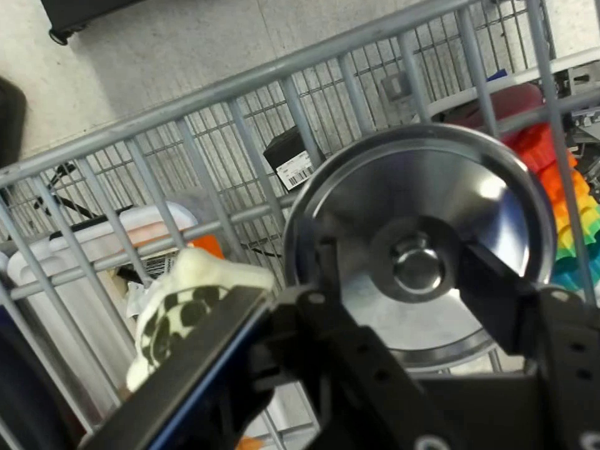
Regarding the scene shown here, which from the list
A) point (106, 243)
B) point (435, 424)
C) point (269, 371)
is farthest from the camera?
point (106, 243)

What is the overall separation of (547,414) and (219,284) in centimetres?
11.3

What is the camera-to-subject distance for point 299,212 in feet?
0.553

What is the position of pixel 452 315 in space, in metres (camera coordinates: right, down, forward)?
(0.059, 0.035, 0.173)

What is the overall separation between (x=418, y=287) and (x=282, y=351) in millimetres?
65

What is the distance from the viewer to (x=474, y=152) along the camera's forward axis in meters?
0.153

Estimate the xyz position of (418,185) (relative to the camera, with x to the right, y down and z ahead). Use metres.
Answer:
(0.042, -0.014, 0.160)

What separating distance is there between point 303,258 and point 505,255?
0.244ft

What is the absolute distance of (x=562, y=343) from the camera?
94 mm

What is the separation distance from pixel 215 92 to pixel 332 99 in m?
0.700

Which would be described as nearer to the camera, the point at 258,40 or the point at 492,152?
the point at 492,152

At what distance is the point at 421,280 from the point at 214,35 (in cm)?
82.9

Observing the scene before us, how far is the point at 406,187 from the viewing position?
0.526 ft

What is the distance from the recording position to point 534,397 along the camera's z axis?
3.44 inches

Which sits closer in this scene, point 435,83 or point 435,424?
point 435,424

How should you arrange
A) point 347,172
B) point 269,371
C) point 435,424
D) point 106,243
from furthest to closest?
point 106,243 → point 347,172 → point 269,371 → point 435,424

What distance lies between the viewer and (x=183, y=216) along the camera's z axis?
63.0 centimetres

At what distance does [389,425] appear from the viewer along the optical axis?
0.071 m

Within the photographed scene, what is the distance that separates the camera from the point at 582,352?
9.2 centimetres

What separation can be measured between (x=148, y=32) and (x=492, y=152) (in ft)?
2.871

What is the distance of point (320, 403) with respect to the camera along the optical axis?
0.110 metres

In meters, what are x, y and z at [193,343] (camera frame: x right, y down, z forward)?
(-0.023, 0.026, 0.103)
